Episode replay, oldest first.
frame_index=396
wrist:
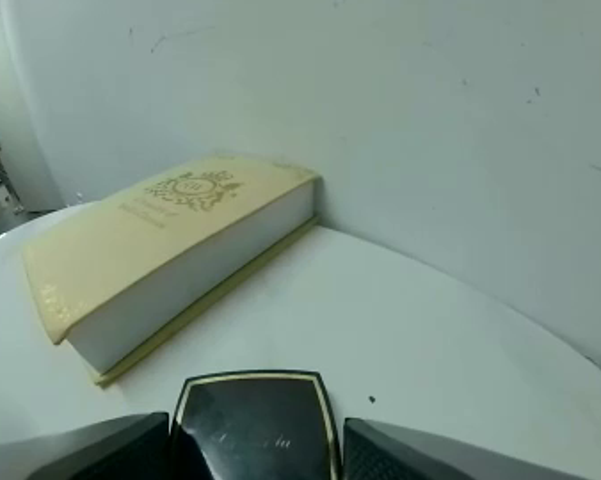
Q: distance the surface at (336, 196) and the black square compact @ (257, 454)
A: 19.7 centimeters
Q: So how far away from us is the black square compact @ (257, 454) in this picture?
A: 7.9 centimeters
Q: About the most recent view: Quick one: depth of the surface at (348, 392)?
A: 12.0 centimeters
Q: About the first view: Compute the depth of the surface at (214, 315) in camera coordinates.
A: 15.9 centimeters
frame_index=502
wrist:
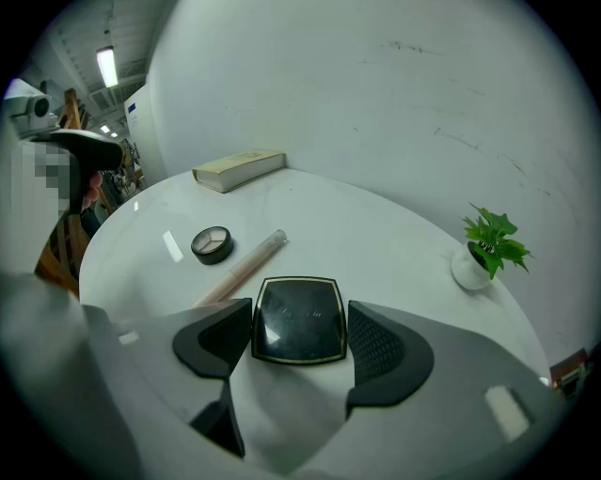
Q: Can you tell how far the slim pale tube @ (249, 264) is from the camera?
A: 14.3 centimeters
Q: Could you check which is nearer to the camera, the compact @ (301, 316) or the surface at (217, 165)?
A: The compact @ (301, 316)
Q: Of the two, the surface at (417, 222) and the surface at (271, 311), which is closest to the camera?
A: The surface at (271, 311)
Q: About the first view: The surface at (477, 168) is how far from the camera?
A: 15.5 centimeters
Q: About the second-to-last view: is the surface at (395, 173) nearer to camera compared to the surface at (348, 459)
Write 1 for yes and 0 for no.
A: 0
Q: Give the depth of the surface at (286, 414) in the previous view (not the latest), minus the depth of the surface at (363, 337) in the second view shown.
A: 2.7 centimeters
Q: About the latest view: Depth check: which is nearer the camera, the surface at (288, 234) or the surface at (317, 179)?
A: The surface at (288, 234)
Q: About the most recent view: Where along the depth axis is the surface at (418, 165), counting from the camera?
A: 21.1 centimeters
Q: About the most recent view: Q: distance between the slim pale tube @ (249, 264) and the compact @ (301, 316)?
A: 7.8 centimeters
